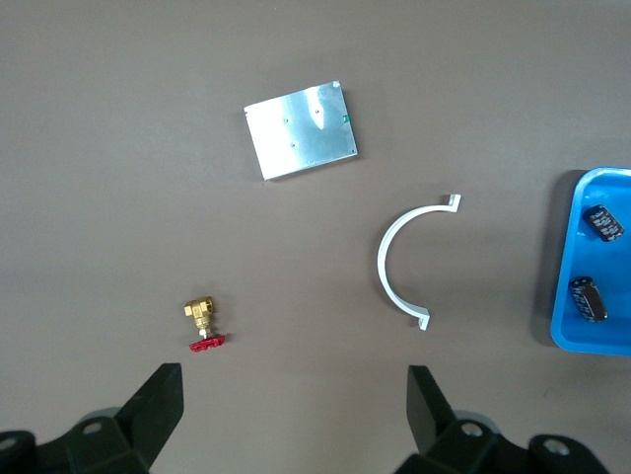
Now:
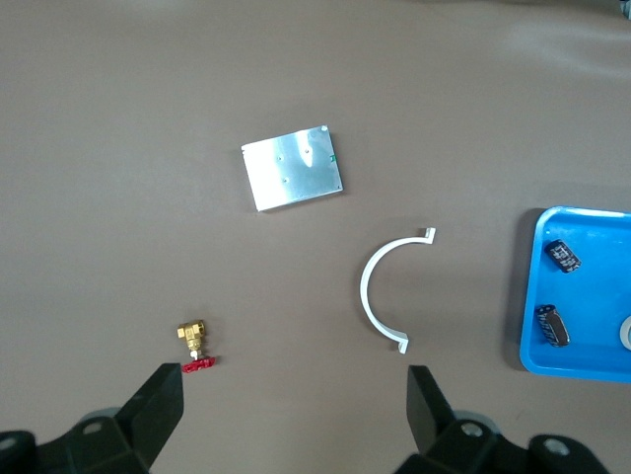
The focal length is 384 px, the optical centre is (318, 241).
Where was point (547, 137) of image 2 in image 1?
[592, 87]
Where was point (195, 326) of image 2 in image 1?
[203, 303]
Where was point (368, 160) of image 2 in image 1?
[385, 119]
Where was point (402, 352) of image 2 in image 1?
[423, 328]
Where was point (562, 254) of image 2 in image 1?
[603, 221]
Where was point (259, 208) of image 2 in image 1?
[266, 177]
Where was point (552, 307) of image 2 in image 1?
[589, 279]
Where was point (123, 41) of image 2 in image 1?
out of view
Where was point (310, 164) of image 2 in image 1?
[321, 126]
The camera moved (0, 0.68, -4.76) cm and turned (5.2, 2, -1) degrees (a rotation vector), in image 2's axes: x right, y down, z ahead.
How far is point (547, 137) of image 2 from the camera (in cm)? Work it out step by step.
In image 1: (592, 87)
Lens distortion: small
With the camera's turn undone = (592, 87) rotated by (-5.2, -2, 1) degrees = (567, 134)
Shift in x = 567 - 547 = 20 px
Pixels from centre = 567 - 318 = 249 px
Depth = (focal length × move right - pixels from centre × move ahead) / shift = (384 × 0 - 249 × (-4.76)) / 20 = (0 - (-1185.24)) / 20 = 1185.24 / 20 = 59.3 cm
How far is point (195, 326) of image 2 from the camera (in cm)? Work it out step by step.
In image 1: (203, 303)
Lens distortion: small
With the camera's turn undone = (203, 303) rotated by (-5.2, -2, 1) degrees = (184, 338)
Shift in y = 338 - 326 = 12 px
Pixels from centre = 338 - 241 = 97 px
Depth = (focal length × move down - pixels from centre × move ahead) / shift = (384 × 0.68 - 97 × (-4.76)) / 12 = (261.12 - (-461.72)) / 12 = 722.84 / 12 = 60.2 cm
